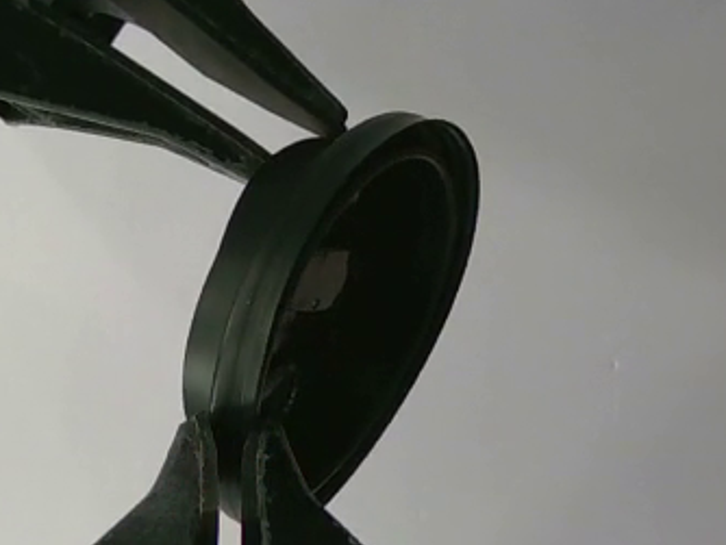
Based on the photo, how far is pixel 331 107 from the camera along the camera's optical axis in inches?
6.76

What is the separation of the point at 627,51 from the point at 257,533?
0.606 meters

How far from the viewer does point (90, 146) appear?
2.309ft

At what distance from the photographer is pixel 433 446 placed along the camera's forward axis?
2.134 ft

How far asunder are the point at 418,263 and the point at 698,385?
45.9 cm

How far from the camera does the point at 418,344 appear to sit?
20.9 cm

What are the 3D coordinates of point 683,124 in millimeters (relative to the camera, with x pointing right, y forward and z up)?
(216, 620, 100)

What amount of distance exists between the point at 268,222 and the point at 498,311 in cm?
51.4

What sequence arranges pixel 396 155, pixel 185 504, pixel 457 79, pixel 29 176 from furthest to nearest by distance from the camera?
pixel 29 176 > pixel 457 79 > pixel 396 155 > pixel 185 504

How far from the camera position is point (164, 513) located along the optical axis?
9.3 centimetres

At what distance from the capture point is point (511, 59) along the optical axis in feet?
2.151

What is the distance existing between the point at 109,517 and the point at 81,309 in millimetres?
177

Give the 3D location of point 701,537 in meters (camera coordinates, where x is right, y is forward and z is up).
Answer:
(0.226, 0.596, -0.180)

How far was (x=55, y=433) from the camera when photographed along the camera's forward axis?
0.699m

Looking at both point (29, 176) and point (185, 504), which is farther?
point (29, 176)

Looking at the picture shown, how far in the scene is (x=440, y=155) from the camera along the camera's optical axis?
177mm

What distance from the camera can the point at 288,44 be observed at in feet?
2.323

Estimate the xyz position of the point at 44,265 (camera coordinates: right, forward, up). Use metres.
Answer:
(-0.276, 0.712, 0.006)

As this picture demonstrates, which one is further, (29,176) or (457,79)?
(29,176)

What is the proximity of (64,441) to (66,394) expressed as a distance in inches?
1.62

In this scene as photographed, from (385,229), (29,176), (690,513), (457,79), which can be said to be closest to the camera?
(385,229)

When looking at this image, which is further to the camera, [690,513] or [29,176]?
[29,176]
